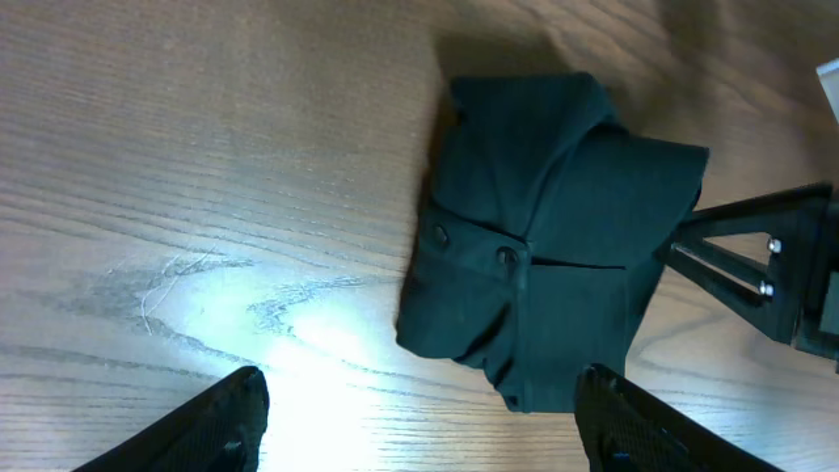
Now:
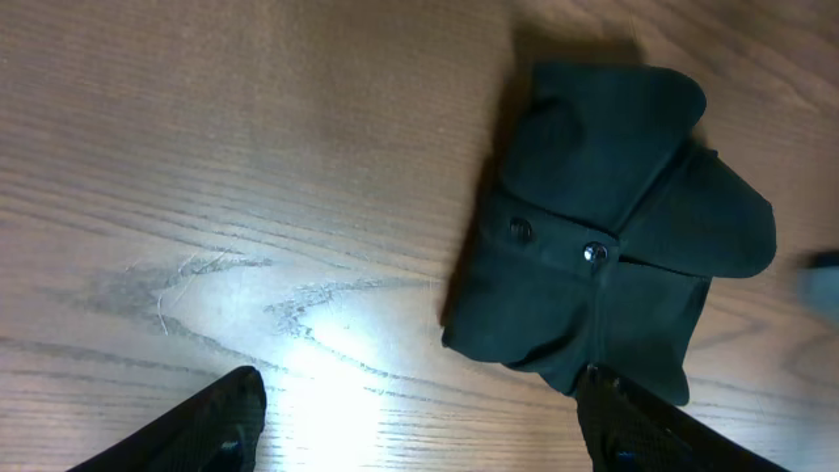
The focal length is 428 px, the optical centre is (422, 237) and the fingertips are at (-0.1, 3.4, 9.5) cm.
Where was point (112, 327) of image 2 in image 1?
[95, 328]
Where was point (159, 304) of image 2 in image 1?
[142, 306]
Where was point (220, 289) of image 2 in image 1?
[203, 289]
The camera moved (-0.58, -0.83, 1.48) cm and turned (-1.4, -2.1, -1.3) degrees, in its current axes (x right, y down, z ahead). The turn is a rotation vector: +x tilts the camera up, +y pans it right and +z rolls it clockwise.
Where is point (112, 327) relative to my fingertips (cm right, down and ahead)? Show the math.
Same point in image 1: (95, 328)
Lens distortion: small
Without the rotation = (95, 328) rotated by (1.4, 2.1, 1.3) degrees = (119, 308)
Disparity in y = 308 − 327 = -19 px
Pixels from centre = 308 − 237 = 71 px
Depth = (focal length × move down − pixels from centre × move ahead) ÷ disparity = (428 × (-0.83) − 71 × 1.48) ÷ (-19) = (-355.24 − 105.08) ÷ (-19) = -460.32 ÷ (-19) = 24.2 cm
Right of the camera ≈ -17.9 cm
Down from the camera ≈ 5.2 cm
Offset = (right, down, depth) − fingertips = (-17.9, 5.2, 24.2) − (-0.1, 3.4, 9.5) = (-17.8, 1.8, 14.7) cm
Between the fingers? no
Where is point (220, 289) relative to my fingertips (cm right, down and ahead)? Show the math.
Same point in image 1: (203, 289)
Lens distortion: small
Without the rotation = (203, 289) rotated by (1.4, 2.1, 1.3) degrees = (222, 273)
Disparity in y = 273 − 289 = -16 px
Pixels from centre = 273 − 237 = 36 px
Depth = (focal length × move down − pixels from centre × move ahead) ÷ disparity = (428 × (-0.83) − 36 × 1.48) ÷ (-16) = (-355.24 − 53.28) ÷ (-16) = -408.52 ÷ (-16) = 25.5 cm
Right of the camera = (x − centre x) × depth ÷ focal length = (220 − 422) × 25.5 ÷ 428 = -12.0 cm
Down from the camera = (y − centre y) × depth ÷ focal length = (289 − 237) × 25.5 ÷ 428 = 3.1 cm
Offset = (right, down, depth) − fingertips = (-12.0, 3.1, 25.5) − (-0.1, 3.4, 9.5) = (-11.9, -0.3, 16.0) cm
Between the fingers? no
